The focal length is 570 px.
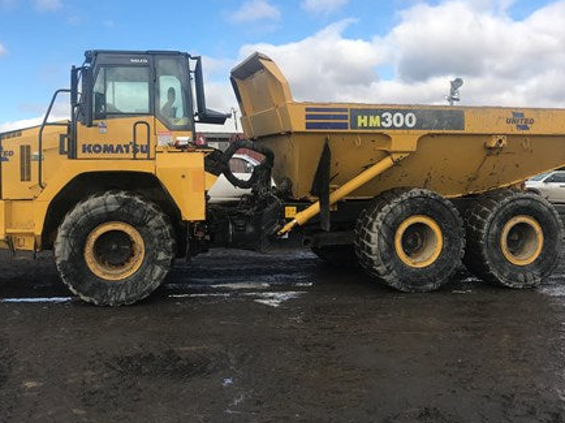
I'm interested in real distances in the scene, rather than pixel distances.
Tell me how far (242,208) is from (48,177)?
233 centimetres

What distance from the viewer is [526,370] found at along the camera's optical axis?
4.59m

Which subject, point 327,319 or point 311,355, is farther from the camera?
point 327,319

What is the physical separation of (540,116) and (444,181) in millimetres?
1557

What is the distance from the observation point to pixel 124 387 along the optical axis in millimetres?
4127

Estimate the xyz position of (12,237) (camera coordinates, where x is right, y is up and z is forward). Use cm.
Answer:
(-307, -29, 644)

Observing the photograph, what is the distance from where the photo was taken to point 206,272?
8.59 metres

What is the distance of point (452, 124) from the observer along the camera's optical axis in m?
7.48

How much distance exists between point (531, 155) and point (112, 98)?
569cm

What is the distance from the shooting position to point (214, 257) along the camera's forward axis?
10.2 m

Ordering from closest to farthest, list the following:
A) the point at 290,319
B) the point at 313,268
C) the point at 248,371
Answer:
the point at 248,371 → the point at 290,319 → the point at 313,268

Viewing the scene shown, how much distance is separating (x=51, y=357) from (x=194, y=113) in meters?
3.11

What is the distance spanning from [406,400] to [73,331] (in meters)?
3.16

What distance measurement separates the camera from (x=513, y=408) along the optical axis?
390cm

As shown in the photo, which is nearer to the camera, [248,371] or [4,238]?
[248,371]

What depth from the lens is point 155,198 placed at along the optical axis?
6734mm

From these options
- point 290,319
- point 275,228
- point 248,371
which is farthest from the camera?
point 275,228

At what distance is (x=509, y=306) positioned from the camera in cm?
666

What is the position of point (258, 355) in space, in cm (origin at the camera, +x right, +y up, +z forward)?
(-20, -120, 481)

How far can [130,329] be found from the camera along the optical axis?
5.51m

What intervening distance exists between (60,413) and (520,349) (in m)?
3.76

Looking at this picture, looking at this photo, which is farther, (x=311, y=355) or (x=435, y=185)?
(x=435, y=185)

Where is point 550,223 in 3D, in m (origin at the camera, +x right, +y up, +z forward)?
(3.53, -0.15, 7.66)
